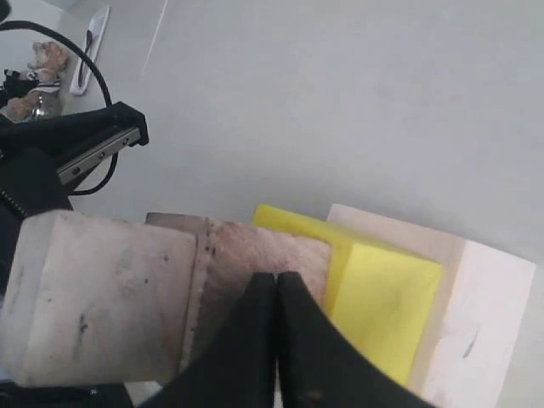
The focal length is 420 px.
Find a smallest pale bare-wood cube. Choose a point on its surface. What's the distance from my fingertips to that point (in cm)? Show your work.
Where the fingertips would meet: pixel (276, 304), depth ≈ 12.0 cm
Smallest pale bare-wood cube: pixel (95, 309), depth ≈ 10.5 cm
Ahead = object depth - fingertip depth = 10.5 - 12.0 = -1.5 cm
Right of the fingertips ≈ -4.5 cm
Down from the fingertips ≈ -0.3 cm
Straight-line distance = √(ahead² + right² + down²) = √((-1.5)² + (-4.5)² + (-0.3)²) = 4.8 cm
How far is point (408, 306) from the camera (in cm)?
16.2
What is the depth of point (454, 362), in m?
0.179
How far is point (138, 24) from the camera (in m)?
0.852
